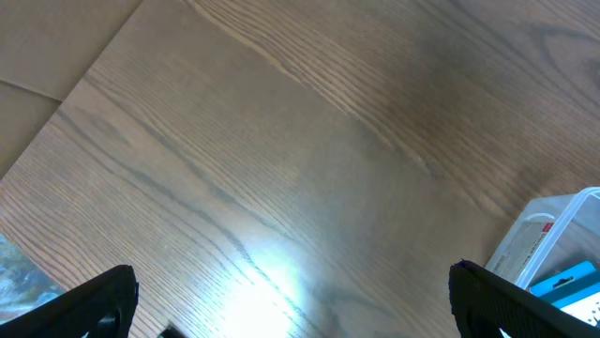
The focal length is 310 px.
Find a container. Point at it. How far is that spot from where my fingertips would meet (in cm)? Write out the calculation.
Where the fingertips would meet: pixel (299, 277), depth ≈ 9.5 cm
Container: pixel (550, 240), depth ≈ 30.4 cm
Forward = object depth - fingertip depth = 30.4 - 9.5 = 20.9 cm
Right of the fingertips ≈ 25.2 cm
Down from the fingertips ≈ 3.8 cm
Total distance = sqrt(forward^2 + right^2 + down^2) = sqrt(20.9^2 + 25.2^2 + 3.8^2) = 33.0 cm
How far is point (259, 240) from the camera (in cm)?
42.6
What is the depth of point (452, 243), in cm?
40.4
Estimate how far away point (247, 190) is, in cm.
43.6
